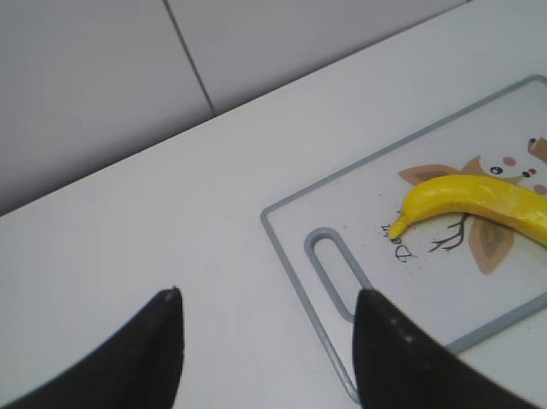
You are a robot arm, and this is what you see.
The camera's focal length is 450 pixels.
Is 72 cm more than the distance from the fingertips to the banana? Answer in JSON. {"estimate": true}
